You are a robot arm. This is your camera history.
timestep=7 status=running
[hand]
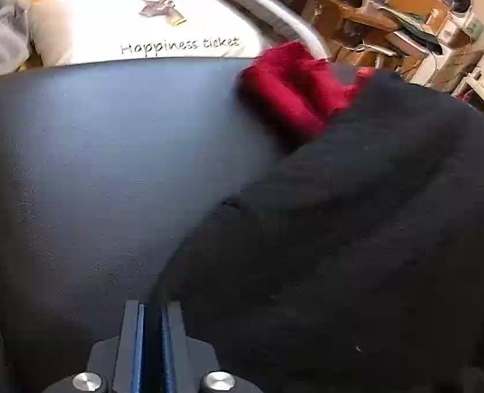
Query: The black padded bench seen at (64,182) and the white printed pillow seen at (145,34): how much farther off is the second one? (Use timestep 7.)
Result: ~35.8 centimetres.
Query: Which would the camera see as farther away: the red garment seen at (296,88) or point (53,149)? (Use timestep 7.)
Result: The red garment seen at (296,88).
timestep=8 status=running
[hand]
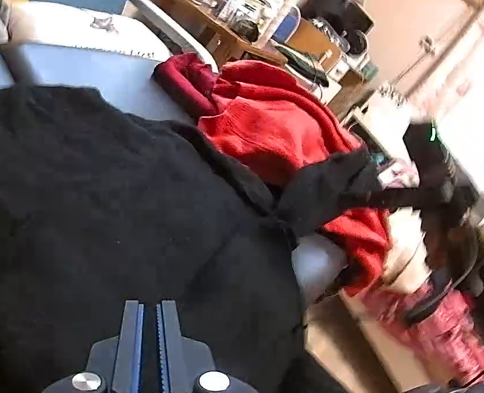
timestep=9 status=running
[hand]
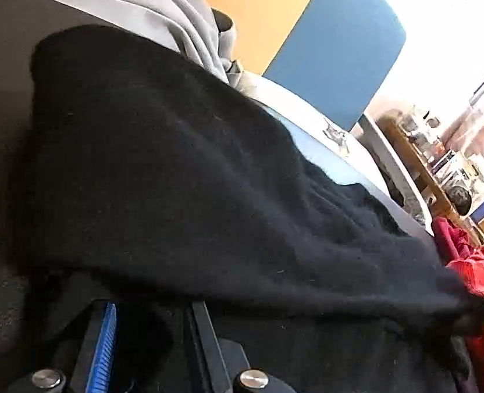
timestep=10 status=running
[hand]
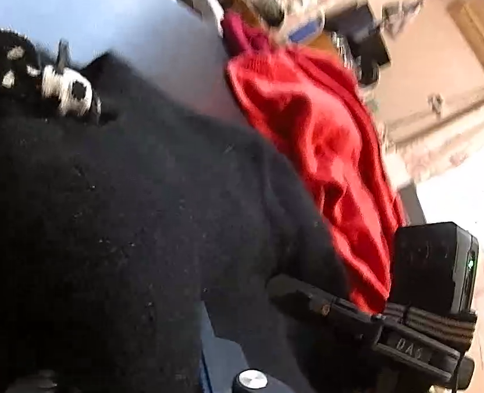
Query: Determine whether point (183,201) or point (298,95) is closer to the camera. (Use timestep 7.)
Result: Point (183,201).
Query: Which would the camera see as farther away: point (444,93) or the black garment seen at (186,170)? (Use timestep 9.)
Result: Point (444,93).
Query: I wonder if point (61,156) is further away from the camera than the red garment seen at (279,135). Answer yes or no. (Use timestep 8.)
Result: No.
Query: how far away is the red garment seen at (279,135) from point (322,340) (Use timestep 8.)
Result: ~112.7 centimetres.
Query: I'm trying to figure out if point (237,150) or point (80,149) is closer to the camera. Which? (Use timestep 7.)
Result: Point (80,149).
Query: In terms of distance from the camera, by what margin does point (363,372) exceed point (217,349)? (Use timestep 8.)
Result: ~112.0 centimetres.
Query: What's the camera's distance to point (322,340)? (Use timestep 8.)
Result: ~144.6 centimetres.
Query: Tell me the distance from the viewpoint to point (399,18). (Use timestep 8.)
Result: ~292.5 centimetres.
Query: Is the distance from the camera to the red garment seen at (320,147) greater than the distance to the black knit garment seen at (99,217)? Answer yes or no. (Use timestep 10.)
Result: Yes.
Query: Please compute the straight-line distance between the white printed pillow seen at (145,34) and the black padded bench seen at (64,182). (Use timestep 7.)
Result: ~46.4 centimetres.
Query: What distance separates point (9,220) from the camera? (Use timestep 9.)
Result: ~13.0 centimetres.
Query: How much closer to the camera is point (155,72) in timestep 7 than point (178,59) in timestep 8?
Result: 33.0 centimetres.
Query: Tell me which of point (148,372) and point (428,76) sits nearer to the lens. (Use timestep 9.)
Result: Point (148,372).
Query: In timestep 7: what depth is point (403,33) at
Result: ~153.5 centimetres.
